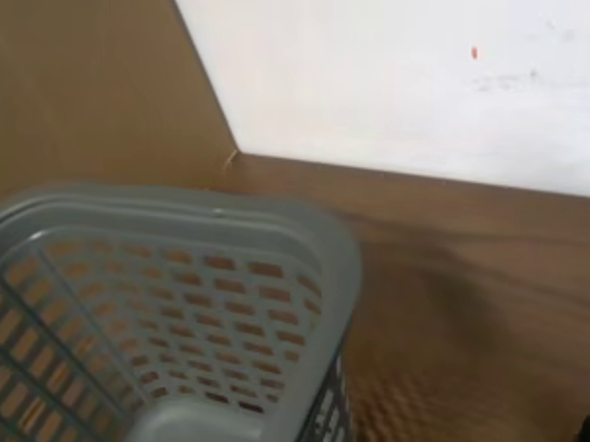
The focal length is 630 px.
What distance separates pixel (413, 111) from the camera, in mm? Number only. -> 711
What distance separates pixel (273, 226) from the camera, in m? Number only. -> 0.367
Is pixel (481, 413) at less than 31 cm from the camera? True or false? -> false
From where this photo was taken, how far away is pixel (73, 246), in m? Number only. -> 0.472
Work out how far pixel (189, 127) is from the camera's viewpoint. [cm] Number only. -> 81.9
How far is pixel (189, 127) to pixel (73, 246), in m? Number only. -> 0.376
